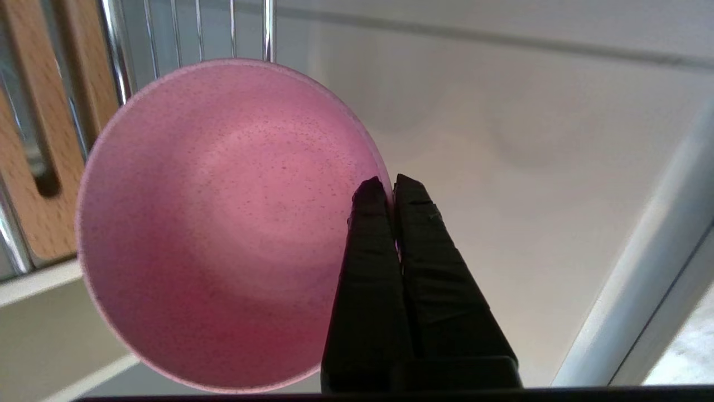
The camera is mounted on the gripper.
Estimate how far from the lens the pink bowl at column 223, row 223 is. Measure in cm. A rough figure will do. 17 centimeters
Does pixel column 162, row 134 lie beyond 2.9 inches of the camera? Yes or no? Yes
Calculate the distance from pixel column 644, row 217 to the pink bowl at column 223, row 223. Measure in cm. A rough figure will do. 22 centimeters
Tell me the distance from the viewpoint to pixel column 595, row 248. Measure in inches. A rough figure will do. 8 inches
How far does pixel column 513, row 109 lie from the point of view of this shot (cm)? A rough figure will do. 22 centimeters
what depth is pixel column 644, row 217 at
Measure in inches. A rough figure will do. 7 inches
